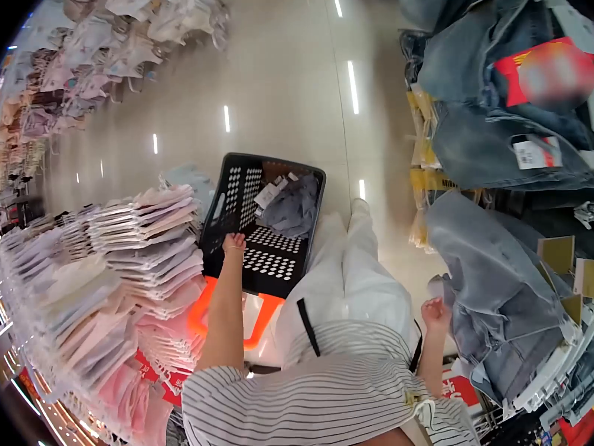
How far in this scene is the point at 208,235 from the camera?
0.772 metres

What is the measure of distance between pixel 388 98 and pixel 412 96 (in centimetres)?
13.5

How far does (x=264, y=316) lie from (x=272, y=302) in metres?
0.075

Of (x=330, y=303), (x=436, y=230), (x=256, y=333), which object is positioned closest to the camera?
(x=330, y=303)

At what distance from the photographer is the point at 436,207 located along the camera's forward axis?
66.1 cm

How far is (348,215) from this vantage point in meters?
1.251

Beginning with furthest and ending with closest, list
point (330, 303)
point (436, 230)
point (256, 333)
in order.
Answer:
point (436, 230), point (256, 333), point (330, 303)

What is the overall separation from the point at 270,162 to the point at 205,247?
0.545 m

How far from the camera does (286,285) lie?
31.89 inches

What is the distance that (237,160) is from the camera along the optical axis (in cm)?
86.5

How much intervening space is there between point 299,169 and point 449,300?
0.844 metres

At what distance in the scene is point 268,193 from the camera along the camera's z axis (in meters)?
1.134

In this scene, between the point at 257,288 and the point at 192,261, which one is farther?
the point at 257,288

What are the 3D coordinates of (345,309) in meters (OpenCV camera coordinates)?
(0.113, 0.205, 0.507)

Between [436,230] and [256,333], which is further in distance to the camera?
[436,230]

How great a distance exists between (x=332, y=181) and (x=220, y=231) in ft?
2.120

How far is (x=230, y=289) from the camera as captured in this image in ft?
1.494

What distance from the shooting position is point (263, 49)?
1034mm

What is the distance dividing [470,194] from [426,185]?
10.55 inches

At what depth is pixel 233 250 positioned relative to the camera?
58.5cm

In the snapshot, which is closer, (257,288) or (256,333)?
(256,333)

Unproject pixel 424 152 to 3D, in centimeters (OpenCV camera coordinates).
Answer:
(61.9, -35.1, 95.1)

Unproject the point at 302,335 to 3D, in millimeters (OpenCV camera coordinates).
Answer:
(9, 252, 468)
